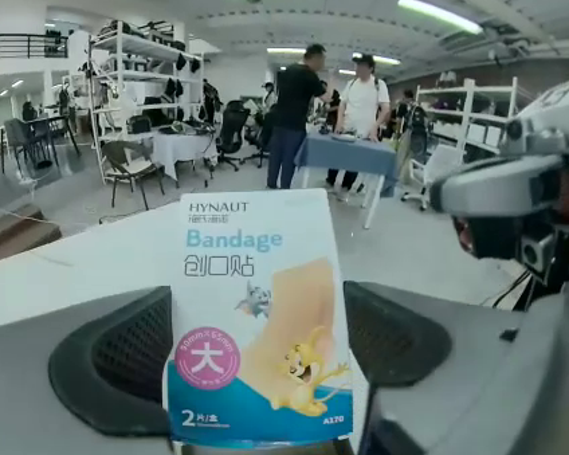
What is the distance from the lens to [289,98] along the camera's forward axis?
1.62m

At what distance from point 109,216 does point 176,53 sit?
8.463 ft

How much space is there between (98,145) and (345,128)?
312.9 centimetres

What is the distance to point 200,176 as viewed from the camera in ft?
8.81

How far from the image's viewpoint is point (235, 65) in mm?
3883

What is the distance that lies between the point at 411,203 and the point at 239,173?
8.448 feet

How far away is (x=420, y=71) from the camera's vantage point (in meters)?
4.02

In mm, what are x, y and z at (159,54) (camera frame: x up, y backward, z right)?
(2588, -2004, -1873)

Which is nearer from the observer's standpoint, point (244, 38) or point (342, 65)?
point (244, 38)

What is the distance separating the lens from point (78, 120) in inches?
142.00

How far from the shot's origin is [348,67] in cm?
426.7

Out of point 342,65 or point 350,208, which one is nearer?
point 350,208

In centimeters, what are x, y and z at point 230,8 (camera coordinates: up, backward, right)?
(383.3, -221.9, -85.8)

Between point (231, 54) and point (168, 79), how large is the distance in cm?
270.0

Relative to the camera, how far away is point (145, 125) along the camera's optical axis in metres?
2.16

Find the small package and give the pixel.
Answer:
(261, 317)

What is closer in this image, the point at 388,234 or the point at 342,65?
the point at 388,234

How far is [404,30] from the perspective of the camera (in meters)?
2.47
